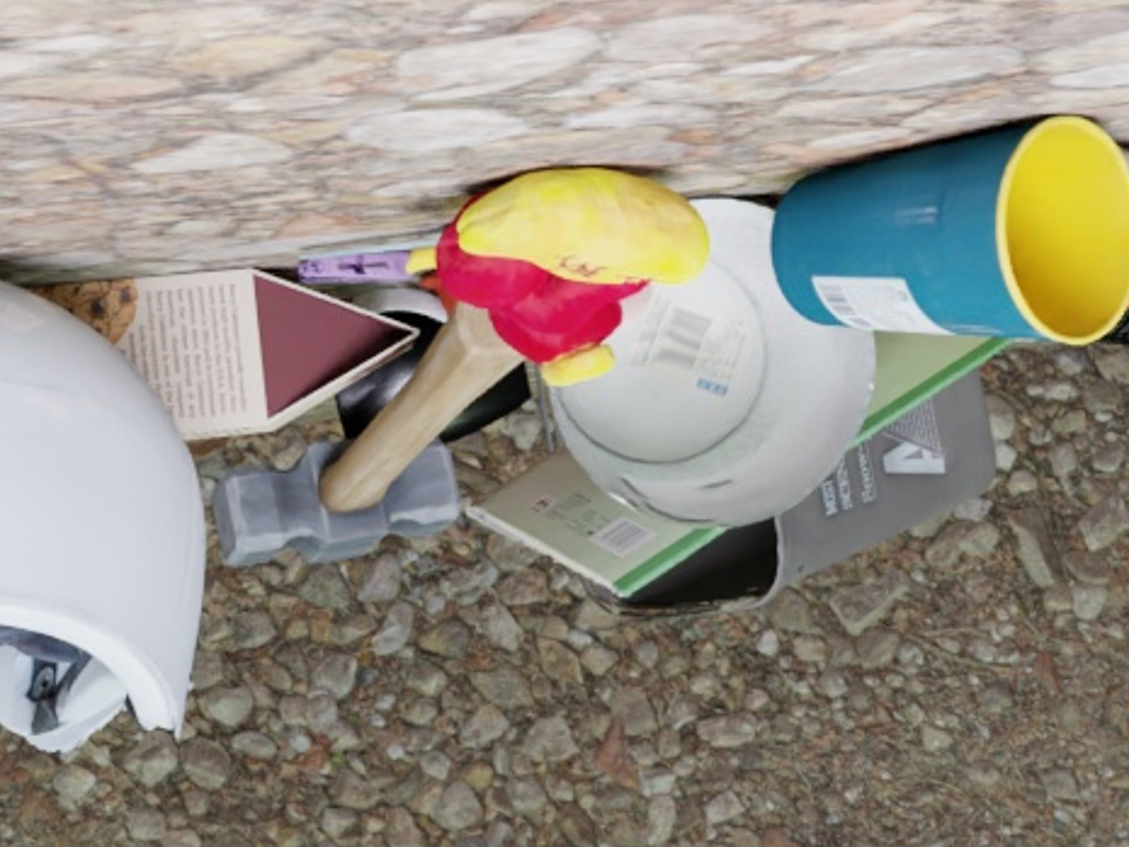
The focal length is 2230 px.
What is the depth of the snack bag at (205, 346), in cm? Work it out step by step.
Opposite edges: (42, 292), (415, 336)
Real size ≈ 17.1 cm
Apparent size = sqrt((415 - 42)^2 + (336 - 292)^2) = 376 px
Depth = focal length * real size / apparent size = 2230 * 17.1 / 376 = 101.4 cm
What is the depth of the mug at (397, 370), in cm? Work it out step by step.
Opposite edges: (334, 397), (531, 397)
Real size ≈ 10.4 cm
Apparent size = 531 - 334 = 197 px
Depth = focal length * real size / apparent size = 2230 * 10.4 / 197 = 117.7 cm
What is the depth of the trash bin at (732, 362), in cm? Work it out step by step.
Opposite edges: (774, 212), (575, 459)
Real size ≈ 13.8 cm
Apparent size = sqrt((774 - 575)^2 + (459 - 212)^2) = 317 px
Depth = focal length * real size / apparent size = 2230 * 13.8 / 317 = 97.1 cm
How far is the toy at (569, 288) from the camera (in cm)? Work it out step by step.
Opposite edges: (664, 184), (510, 348)
Real size ≈ 8.1 cm
Apparent size = sqrt((664 - 510)^2 + (348 - 184)^2) = 225 px
Depth = focal length * real size / apparent size = 2230 * 8.1 / 225 = 80.3 cm
